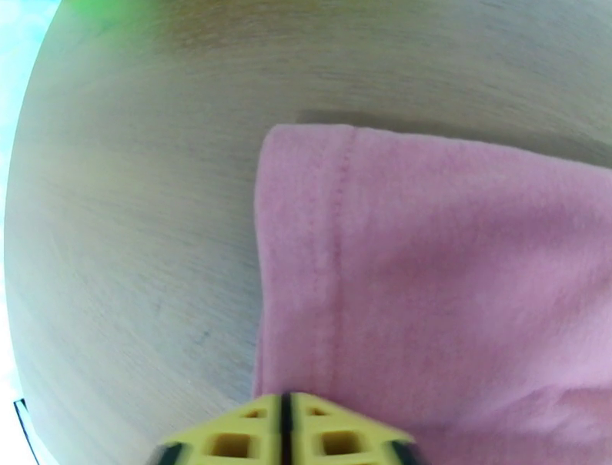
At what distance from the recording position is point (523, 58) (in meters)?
0.07

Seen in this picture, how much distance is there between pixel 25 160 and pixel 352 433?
0.28m

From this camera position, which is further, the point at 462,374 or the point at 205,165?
the point at 205,165

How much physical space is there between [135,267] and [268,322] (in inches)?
2.55

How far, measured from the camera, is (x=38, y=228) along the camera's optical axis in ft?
0.52

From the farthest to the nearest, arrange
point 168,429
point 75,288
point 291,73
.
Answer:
point 75,288 → point 168,429 → point 291,73

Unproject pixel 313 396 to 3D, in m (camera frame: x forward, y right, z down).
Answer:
(0.082, 0.002, 0.045)

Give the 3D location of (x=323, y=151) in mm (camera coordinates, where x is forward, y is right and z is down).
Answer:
(84, 5, -21)

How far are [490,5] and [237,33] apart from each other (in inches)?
3.48

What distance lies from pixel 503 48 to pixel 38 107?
28.5 cm

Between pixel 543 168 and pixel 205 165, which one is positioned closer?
pixel 543 168

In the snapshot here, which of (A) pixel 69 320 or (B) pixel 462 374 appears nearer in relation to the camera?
(B) pixel 462 374

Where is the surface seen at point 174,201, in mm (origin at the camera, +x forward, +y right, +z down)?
(109, -47, -11)

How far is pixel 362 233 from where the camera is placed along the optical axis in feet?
0.27

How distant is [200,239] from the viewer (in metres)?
0.10

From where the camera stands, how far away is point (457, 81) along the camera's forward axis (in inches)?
2.91

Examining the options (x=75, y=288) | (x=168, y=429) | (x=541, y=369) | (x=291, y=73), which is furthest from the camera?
(x=75, y=288)

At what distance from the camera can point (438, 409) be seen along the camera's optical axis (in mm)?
74

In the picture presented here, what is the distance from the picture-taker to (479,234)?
70 mm

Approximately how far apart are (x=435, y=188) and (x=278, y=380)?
7.0 cm

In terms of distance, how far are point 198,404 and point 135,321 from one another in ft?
0.14

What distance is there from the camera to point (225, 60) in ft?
0.33

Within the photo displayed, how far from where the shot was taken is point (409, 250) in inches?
3.04
